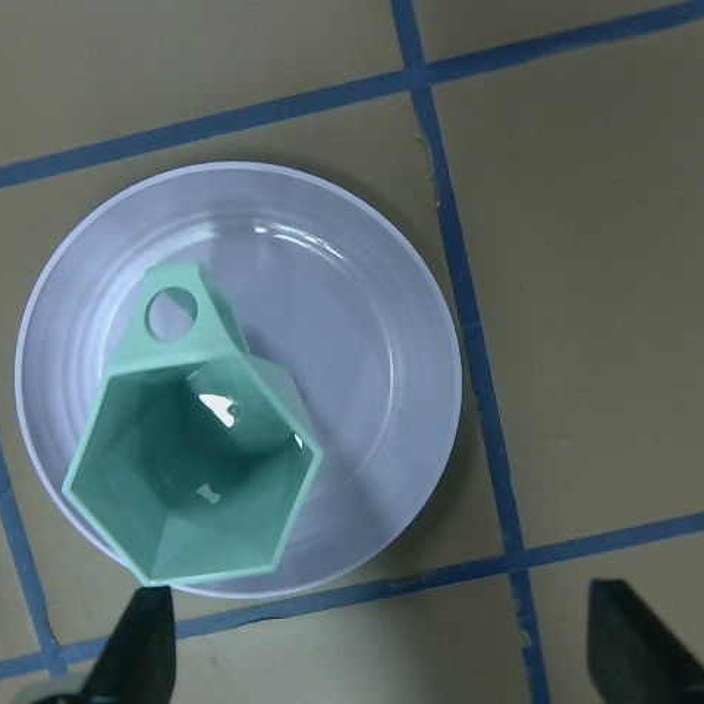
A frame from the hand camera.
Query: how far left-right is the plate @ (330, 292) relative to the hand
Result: left by 0.4 inches
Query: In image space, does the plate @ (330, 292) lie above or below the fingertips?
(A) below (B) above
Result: B
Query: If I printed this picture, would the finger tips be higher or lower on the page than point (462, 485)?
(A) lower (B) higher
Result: A
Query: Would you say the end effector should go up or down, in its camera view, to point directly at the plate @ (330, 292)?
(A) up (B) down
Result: A
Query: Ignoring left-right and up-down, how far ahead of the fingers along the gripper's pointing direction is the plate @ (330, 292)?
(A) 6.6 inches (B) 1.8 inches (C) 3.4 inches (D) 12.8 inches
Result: A
